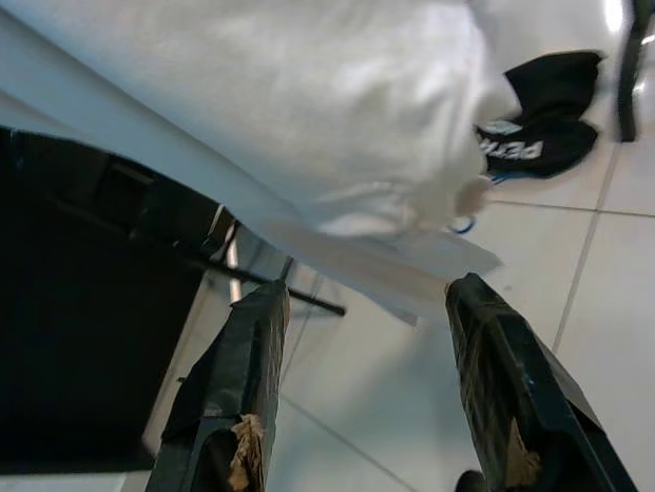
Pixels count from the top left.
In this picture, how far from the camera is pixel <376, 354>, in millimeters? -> It's roughly 879 mm from the lens.
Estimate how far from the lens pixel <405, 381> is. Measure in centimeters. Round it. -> That's 82 cm.
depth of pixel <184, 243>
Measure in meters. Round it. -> The depth is 0.82 m.
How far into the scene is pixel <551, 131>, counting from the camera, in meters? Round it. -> Maybe 0.75 m.
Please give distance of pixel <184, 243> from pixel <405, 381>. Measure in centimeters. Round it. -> Around 51 cm.
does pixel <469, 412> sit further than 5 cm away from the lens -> Yep.
